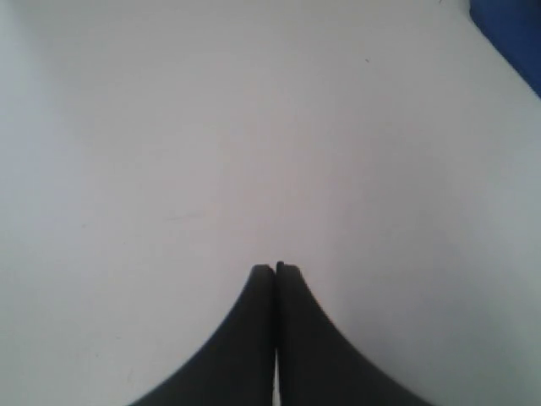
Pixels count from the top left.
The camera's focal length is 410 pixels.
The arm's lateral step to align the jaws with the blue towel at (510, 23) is 22.6 centimetres right.
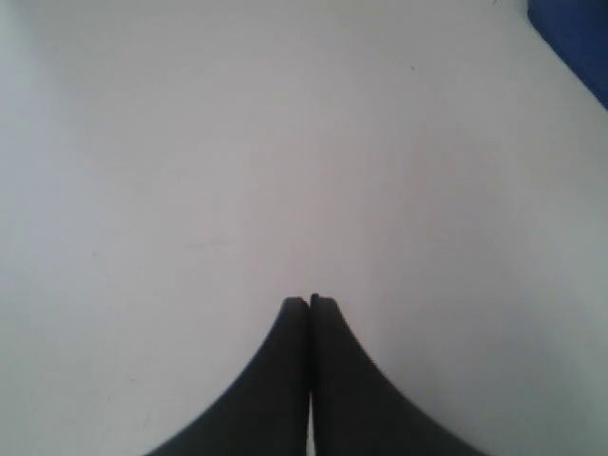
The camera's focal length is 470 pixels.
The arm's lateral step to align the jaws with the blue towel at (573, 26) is 22.5 centimetres right.
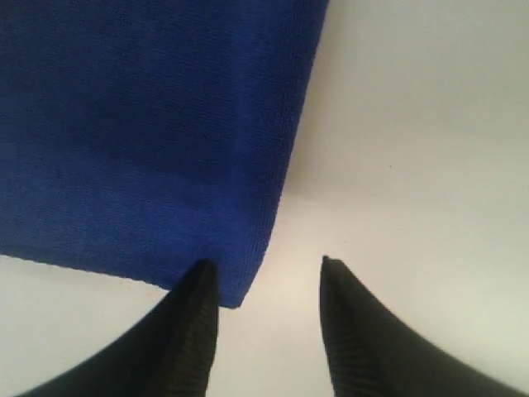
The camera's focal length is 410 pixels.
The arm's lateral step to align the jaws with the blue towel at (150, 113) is 4.4 centimetres left.
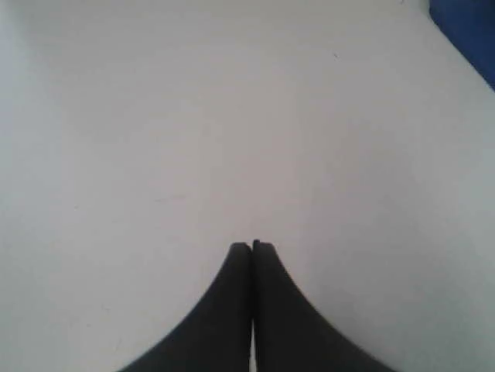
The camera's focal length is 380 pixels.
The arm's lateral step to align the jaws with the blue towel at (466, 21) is 22.5 centimetres right.
